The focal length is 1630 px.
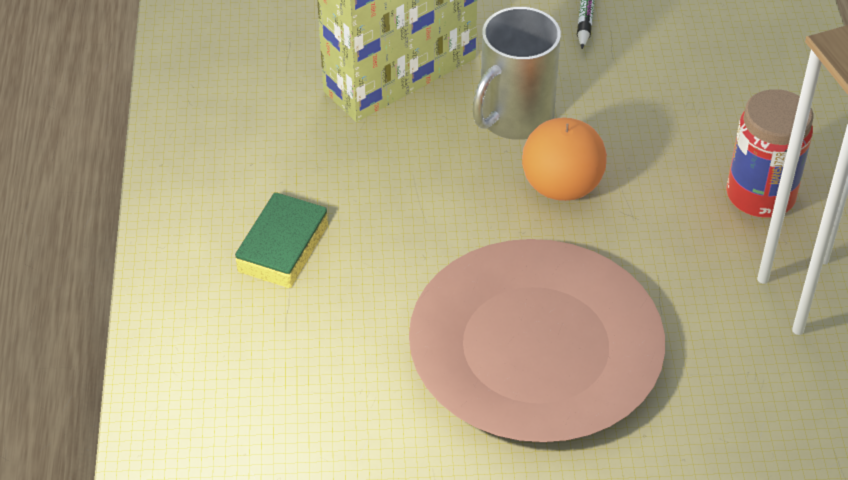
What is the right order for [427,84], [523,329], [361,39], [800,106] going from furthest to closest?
[427,84], [361,39], [523,329], [800,106]

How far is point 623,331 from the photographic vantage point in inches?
60.23

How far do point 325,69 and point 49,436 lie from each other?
905 mm

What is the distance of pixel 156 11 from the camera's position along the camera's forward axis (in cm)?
184.4

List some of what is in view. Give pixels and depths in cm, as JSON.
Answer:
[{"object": "mug", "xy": [517, 81], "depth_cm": 164.7}, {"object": "sponge", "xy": [281, 240], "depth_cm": 158.1}]

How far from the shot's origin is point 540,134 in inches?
63.54

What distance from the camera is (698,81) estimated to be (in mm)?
1766

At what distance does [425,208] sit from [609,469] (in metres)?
0.35

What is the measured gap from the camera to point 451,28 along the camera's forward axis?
5.675 feet

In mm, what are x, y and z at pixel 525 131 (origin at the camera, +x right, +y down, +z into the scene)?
(106, -113, 1701)

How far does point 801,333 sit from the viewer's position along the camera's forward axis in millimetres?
1537

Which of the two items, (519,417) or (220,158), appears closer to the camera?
(519,417)

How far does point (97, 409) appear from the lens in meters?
2.40

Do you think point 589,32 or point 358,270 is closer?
point 358,270

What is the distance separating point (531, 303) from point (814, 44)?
0.38 metres

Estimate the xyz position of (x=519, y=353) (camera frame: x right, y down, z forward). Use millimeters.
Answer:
(89, 106, 1519)

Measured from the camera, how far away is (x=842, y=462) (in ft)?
4.74

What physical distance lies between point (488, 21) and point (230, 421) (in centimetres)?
49.1
